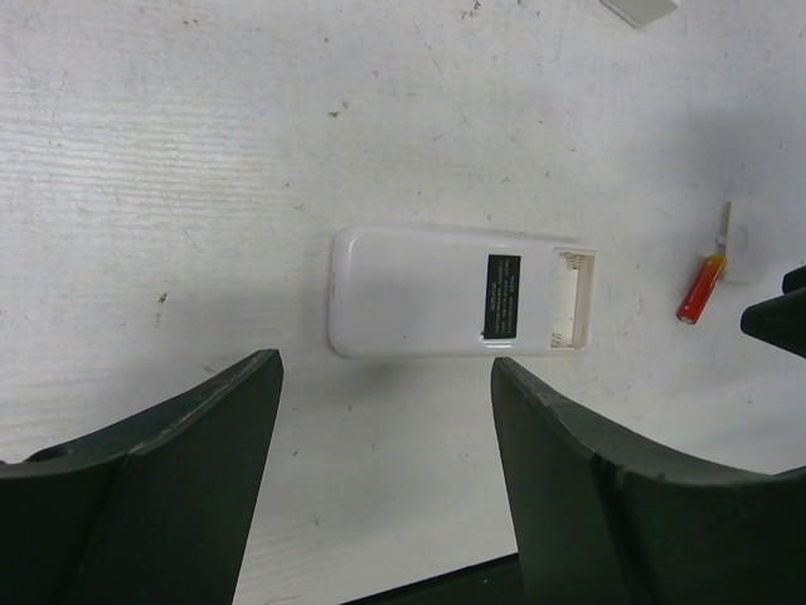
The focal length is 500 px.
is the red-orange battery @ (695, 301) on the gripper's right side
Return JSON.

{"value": true}

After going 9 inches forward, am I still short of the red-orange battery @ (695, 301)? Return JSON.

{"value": false}

